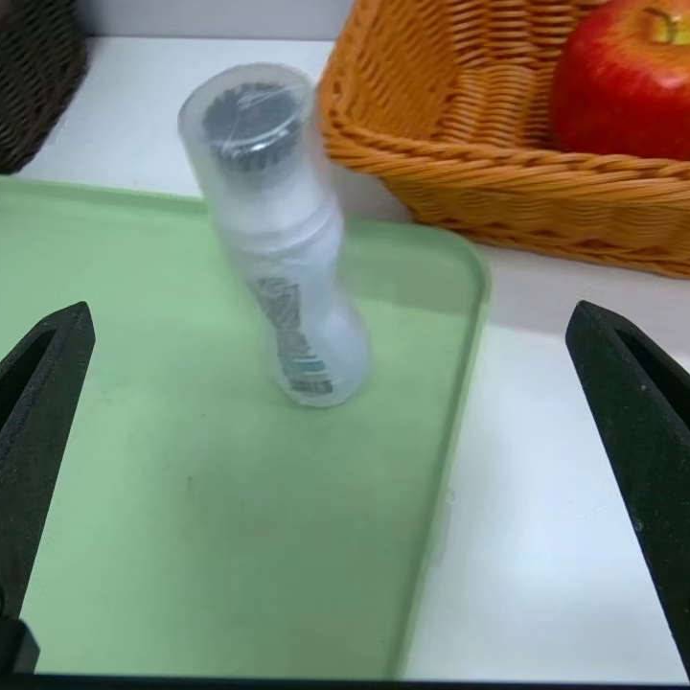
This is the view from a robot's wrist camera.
Q1. To shift the view from the red-yellow apple toward the white tube bottle seen at (250,132), should the camera pan right or left?
A. right
B. left
A1. B

Q2. An arm moving in from the image's left side grabs the first object it reaches horizontally. Which is it, the white tube bottle seen at (250,132) or the red-yellow apple?
A. the red-yellow apple
B. the white tube bottle
A2. B

Q3. In a camera frame with z pointing forward, is the z-offset from the red-yellow apple to the white tube bottle seen at (250,132) negative or positive?
A. negative
B. positive
A3. A

Q4. If the camera were focused on the red-yellow apple, would switching to the white tube bottle seen at (250,132) mean focusing nearer?
A. yes
B. no
A4. A

